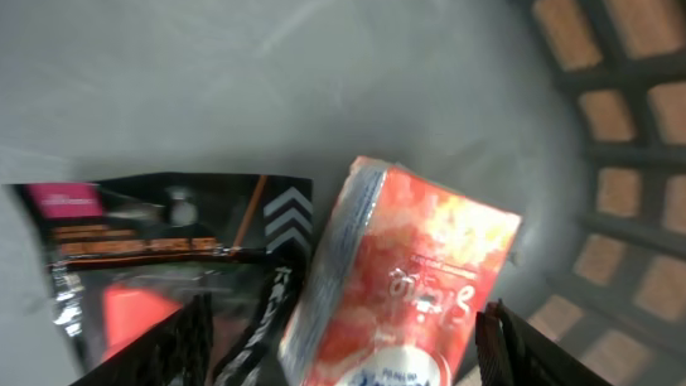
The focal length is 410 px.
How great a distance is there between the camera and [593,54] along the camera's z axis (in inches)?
4.68

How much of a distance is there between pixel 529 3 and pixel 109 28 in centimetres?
12.6

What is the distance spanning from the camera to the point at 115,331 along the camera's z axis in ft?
0.407

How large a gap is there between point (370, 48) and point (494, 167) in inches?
2.50

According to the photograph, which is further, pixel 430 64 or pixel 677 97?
pixel 430 64

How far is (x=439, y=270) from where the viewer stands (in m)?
0.122

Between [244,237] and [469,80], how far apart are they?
9.3cm

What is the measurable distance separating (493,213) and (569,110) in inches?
1.99

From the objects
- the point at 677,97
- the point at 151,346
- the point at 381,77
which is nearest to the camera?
the point at 151,346

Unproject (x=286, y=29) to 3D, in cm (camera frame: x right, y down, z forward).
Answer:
(-1.8, -5.1, 12.7)

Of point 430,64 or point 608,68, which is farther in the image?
point 430,64

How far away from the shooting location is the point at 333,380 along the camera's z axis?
0.391ft

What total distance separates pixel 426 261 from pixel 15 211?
122mm

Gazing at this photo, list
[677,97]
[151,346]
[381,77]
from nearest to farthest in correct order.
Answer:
[151,346], [677,97], [381,77]

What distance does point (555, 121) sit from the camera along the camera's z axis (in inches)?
5.72

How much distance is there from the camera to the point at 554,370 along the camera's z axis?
0.208 ft

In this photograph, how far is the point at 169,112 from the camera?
4.90 inches

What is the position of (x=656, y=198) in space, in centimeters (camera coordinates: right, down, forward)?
(9.9, 0.2, 12.7)

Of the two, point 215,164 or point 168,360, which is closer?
point 168,360

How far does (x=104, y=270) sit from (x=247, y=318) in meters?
0.045

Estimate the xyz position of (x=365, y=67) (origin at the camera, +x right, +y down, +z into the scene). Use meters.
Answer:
(0.007, -0.042, 0.135)

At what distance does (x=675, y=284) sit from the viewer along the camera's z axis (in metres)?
0.120

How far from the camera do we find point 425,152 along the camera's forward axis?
0.145m
